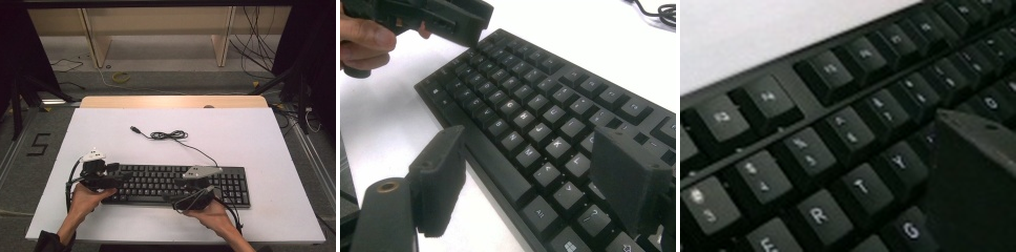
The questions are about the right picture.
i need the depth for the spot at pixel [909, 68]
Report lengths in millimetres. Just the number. 211
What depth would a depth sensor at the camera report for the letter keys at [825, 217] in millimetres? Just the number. 153
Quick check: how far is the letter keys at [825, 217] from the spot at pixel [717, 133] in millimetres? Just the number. 40
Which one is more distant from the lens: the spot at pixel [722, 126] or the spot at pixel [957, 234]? spot at pixel [722, 126]
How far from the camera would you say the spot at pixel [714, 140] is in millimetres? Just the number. 149
